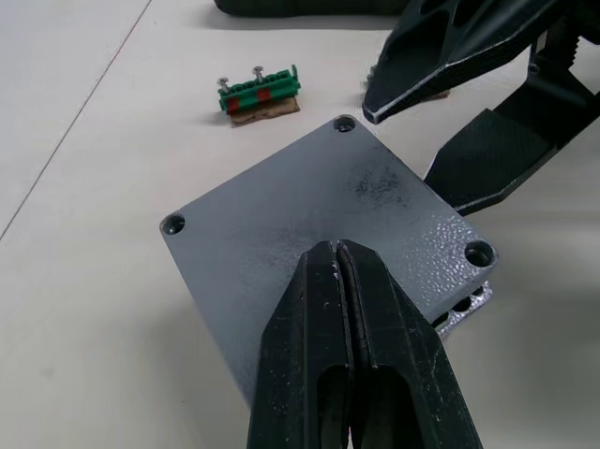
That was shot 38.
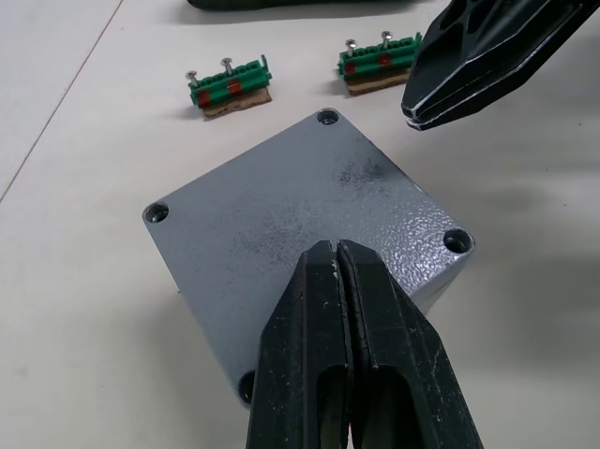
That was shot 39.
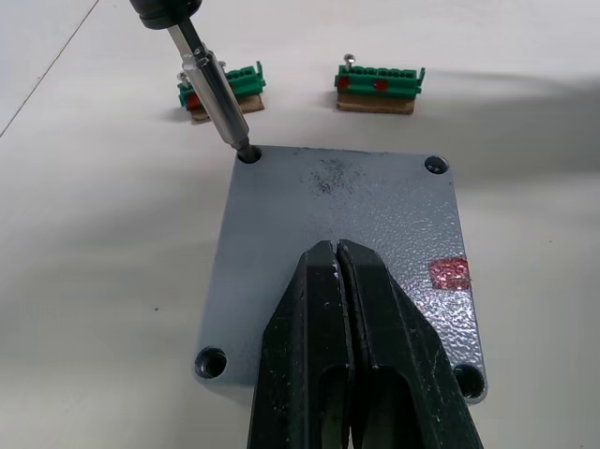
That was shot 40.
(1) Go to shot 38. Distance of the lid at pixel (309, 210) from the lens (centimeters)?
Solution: Seen from the camera, the lid at pixel (309, 210) lies at a depth of 11.6 centimeters.
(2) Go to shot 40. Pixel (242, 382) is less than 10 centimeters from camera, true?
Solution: yes
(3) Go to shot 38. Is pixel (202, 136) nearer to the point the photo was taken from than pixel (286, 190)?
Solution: no
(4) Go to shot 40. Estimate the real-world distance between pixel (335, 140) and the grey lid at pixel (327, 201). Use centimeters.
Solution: The 3D distance between pixel (335, 140) and the grey lid at pixel (327, 201) comes to 10.4 centimeters.
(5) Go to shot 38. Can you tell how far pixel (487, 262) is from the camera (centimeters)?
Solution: Pixel (487, 262) has a depth from the camera of 10.2 centimeters.
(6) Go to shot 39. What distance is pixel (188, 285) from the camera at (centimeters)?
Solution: By my estimate, pixel (188, 285) is 10.7 centimeters from the camera.
